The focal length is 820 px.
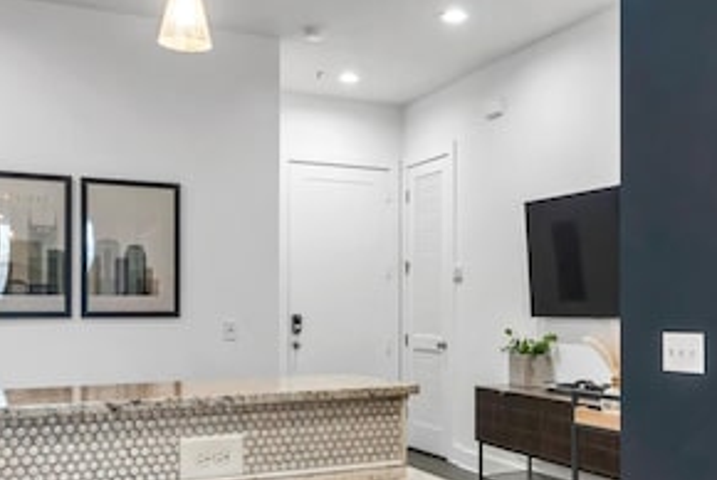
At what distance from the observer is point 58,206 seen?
4668mm

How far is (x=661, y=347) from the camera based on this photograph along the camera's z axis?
2.59m

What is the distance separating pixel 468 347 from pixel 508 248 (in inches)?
33.6

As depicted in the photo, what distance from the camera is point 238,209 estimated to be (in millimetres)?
5104

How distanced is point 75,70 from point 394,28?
186 cm

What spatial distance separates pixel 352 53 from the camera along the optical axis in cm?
558

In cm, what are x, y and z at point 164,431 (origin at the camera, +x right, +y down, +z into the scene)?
(-39, 40, 167)

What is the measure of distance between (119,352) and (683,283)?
10.9 ft

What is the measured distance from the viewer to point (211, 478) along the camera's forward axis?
1.69m

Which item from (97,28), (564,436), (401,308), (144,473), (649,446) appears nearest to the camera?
(144,473)

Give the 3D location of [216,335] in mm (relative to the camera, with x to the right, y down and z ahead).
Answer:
(-853, 588, 4991)

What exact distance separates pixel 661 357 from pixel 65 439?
185cm

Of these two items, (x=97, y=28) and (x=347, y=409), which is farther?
(x=97, y=28)

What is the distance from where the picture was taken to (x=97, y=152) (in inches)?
189

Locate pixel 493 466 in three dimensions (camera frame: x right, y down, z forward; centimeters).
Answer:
(95, 159, 557)

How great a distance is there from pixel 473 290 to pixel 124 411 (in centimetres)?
440

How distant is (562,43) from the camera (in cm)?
503

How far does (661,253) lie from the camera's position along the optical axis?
2.62 m

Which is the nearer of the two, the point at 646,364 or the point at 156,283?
the point at 646,364

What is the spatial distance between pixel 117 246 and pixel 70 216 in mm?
295

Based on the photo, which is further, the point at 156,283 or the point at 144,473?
the point at 156,283

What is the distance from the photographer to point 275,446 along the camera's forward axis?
1.76 metres

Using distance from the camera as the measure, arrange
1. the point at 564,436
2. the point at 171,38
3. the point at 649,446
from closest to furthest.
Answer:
the point at 171,38
the point at 649,446
the point at 564,436
